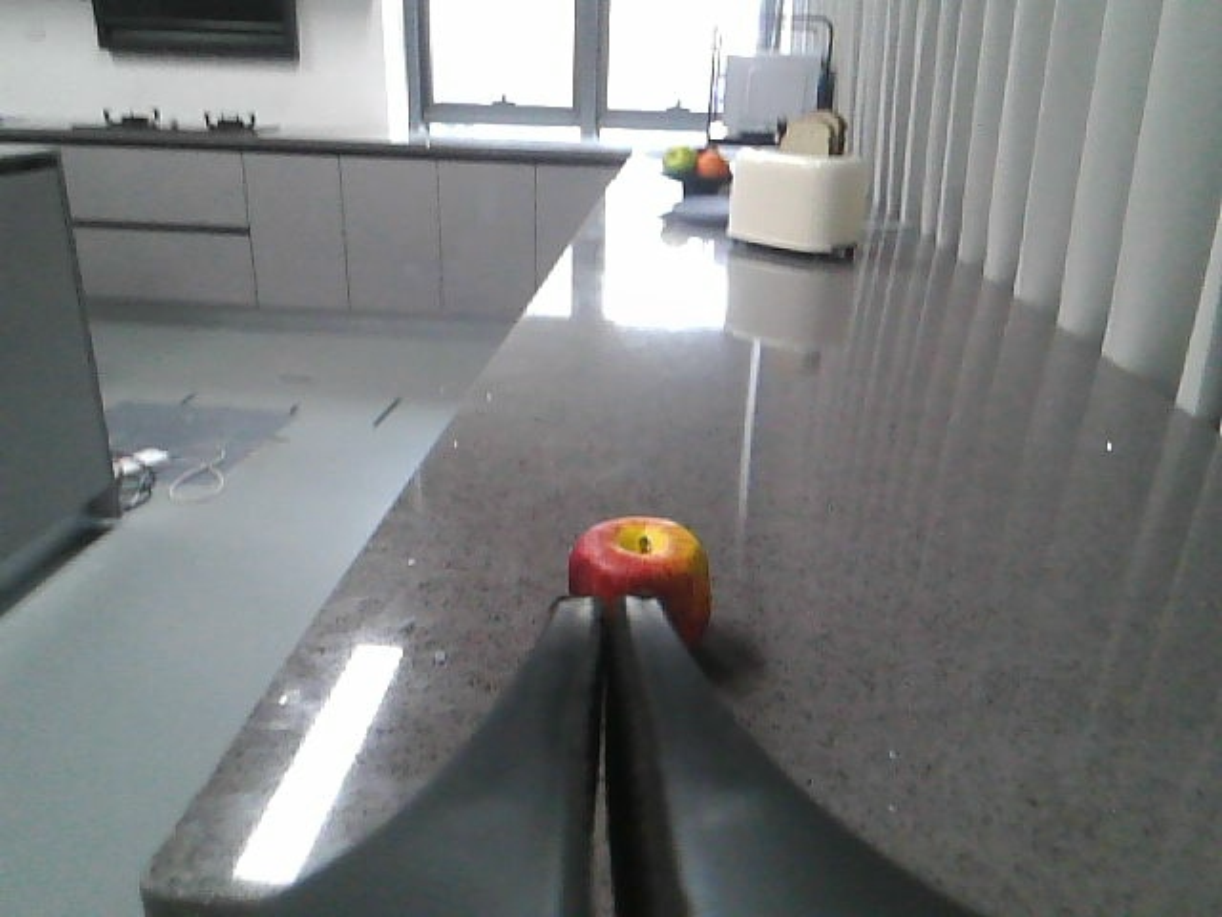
If you ran a tape measure from the lens to each object, which of the white toaster near <795, 201> or the apple near <634, 554> would give the larger reading?

The white toaster

If I flick the white toaster near <795, 201> sideways toward whichever left-or-right border of the image is closest, does it go right or left?

Right

If this photo were flipped left-to-right, on which side would the white toaster near <795, 201> appear, left or right?

Left

